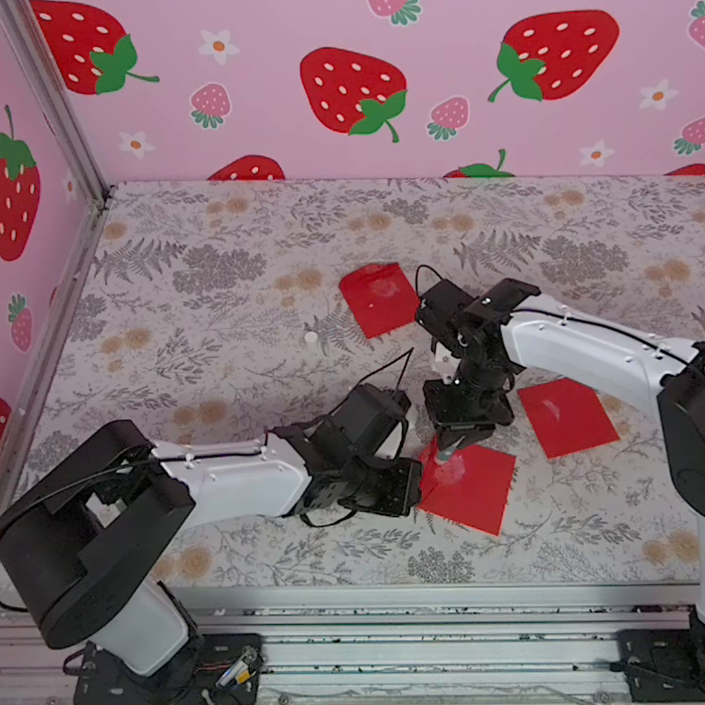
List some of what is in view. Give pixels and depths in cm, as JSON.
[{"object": "aluminium base rails", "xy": [518, 668], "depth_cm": 77.0}]
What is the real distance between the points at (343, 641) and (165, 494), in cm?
44.1
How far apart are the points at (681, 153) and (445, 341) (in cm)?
71.4
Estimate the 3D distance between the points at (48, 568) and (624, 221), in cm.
102.8
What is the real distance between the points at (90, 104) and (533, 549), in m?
0.96
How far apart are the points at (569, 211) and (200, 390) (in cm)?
70.0
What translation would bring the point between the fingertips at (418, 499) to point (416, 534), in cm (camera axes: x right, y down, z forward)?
-0.5, 3.6, -2.2
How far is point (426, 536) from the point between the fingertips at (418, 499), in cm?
4.6
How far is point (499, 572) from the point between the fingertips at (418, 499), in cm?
13.0
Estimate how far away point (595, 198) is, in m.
1.23
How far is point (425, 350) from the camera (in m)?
1.03
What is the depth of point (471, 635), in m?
0.79
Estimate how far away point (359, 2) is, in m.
1.00
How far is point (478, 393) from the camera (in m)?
0.77
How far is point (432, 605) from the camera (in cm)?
82.5
